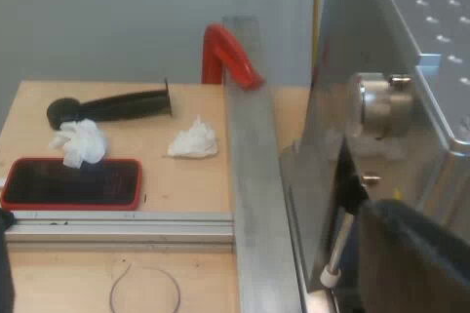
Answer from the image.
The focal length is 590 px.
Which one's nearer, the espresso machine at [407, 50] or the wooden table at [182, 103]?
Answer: The espresso machine sits closer.
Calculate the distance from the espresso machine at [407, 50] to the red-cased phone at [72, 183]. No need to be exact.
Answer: About 41 cm, straight-line.
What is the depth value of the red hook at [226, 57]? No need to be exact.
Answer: Maybe 72 cm.
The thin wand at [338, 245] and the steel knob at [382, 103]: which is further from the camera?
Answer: The thin wand is further away.
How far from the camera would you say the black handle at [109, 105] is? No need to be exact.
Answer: Roughly 72 cm.
